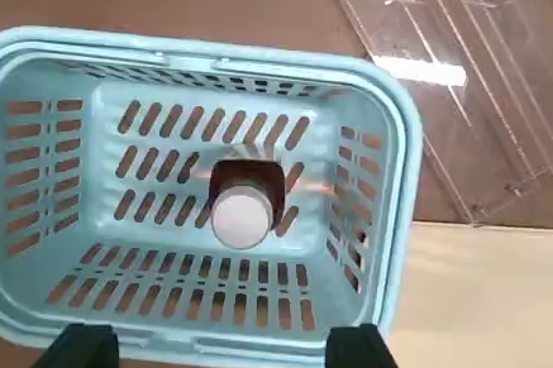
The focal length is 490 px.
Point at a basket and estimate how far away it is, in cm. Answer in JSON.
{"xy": [91, 135], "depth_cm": 50.5}
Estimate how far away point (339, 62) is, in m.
0.319
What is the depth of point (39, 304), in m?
0.387
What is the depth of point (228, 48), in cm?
32.1
